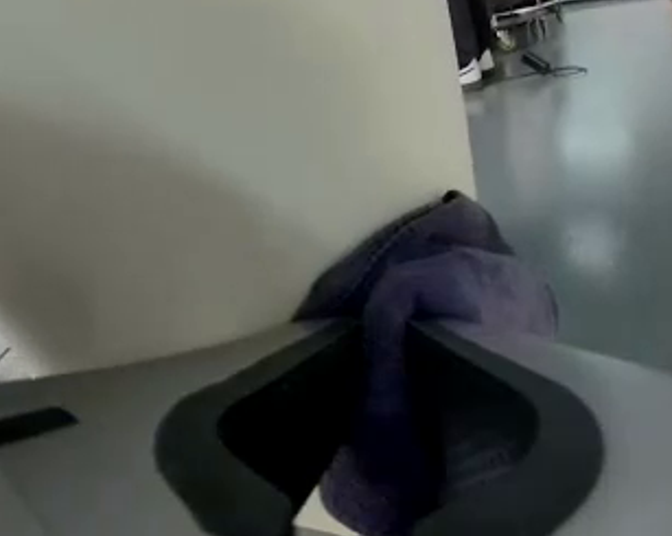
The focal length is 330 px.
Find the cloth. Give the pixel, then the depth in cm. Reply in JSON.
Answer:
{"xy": [425, 300], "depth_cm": 10.8}

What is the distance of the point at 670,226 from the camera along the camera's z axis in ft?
0.986

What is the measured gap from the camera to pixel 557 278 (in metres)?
0.339

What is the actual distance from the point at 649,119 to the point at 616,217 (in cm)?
39.4

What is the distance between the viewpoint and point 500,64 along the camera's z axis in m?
1.215

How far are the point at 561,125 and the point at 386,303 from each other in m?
0.759

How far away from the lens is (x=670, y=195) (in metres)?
0.328

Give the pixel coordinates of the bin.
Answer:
(158,64)

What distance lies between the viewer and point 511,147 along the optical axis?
60.0 cm

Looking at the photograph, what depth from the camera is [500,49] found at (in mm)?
1397

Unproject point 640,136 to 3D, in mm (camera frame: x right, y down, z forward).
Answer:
(590, -208, 445)

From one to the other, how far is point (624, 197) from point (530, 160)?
0.207 metres

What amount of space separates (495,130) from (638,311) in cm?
58.4

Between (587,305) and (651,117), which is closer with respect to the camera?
(587,305)

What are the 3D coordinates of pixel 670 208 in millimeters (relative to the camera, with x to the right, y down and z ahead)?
(448, -41, 315)

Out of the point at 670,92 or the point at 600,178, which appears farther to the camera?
the point at 670,92

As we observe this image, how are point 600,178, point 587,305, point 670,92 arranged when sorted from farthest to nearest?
point 670,92
point 600,178
point 587,305

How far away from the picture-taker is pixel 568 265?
0.343 meters

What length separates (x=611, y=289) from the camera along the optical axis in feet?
0.968
